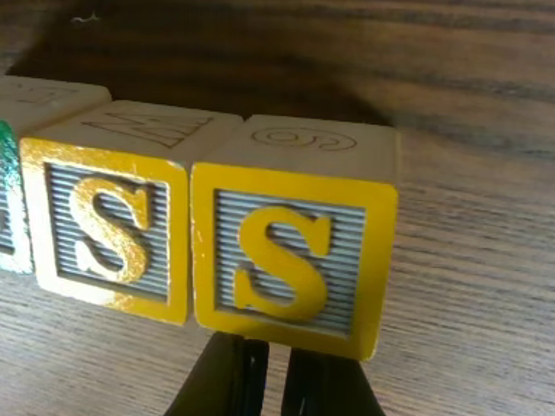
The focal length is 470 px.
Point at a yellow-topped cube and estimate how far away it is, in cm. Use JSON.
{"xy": [296, 183], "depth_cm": 6.5}
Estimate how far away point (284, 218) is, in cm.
6.7
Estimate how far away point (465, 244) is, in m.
0.093
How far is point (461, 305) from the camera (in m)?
0.098
